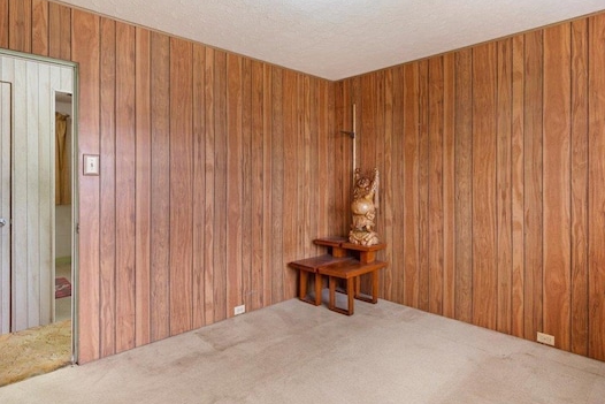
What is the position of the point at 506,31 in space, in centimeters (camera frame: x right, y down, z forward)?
(160, -133, 274)

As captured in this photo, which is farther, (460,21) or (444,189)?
(444,189)

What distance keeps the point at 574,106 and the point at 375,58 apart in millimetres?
1676

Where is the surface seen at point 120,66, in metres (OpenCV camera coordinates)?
(-1.33, -0.99, 2.63)

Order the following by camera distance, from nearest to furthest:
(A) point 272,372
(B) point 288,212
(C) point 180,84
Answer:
(A) point 272,372, (C) point 180,84, (B) point 288,212

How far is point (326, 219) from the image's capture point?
4234mm

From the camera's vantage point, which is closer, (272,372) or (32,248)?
(272,372)

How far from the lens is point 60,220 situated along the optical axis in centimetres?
339

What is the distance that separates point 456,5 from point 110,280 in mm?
3055

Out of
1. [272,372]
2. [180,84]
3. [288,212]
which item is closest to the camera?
[272,372]

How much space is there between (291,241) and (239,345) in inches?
52.4

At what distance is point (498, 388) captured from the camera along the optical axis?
217 centimetres

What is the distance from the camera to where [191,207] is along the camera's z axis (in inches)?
120

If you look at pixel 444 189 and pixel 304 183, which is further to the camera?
pixel 304 183

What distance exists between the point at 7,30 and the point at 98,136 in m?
0.77

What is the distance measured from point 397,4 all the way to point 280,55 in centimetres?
133

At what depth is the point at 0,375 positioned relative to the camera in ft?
7.80

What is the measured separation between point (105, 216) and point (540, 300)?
10.9ft

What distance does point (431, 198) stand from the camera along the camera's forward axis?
3.38m

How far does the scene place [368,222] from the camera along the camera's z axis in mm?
3684

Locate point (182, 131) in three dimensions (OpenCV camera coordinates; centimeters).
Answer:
(-99, -58, 298)

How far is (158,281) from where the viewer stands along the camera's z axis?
2878mm

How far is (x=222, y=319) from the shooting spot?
10.8 ft
